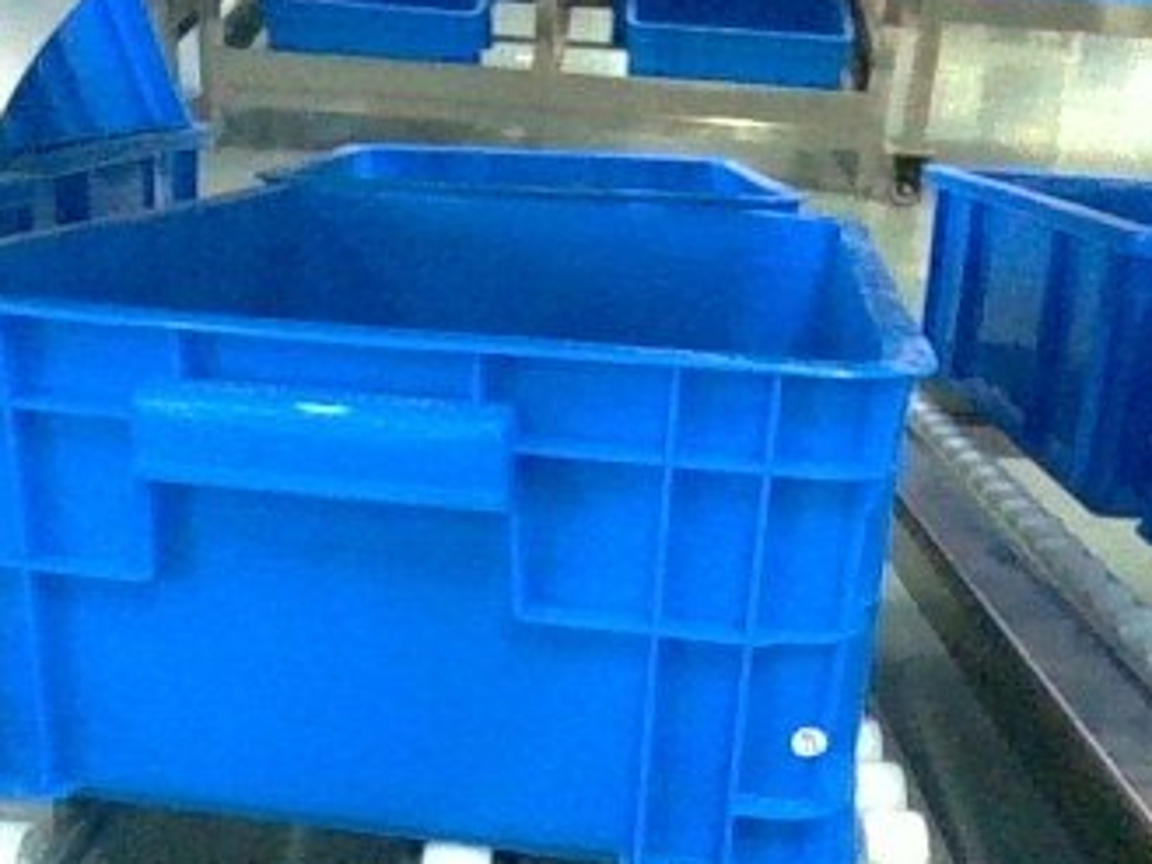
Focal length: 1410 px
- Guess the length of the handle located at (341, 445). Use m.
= 0.101
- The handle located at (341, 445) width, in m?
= 0.026
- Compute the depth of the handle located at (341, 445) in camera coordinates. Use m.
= 0.362
